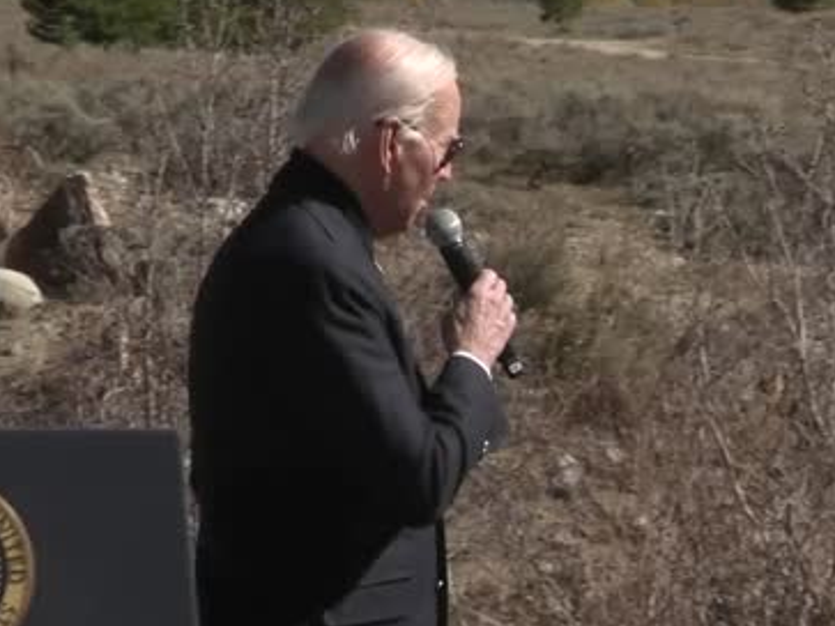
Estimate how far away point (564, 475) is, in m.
7.439
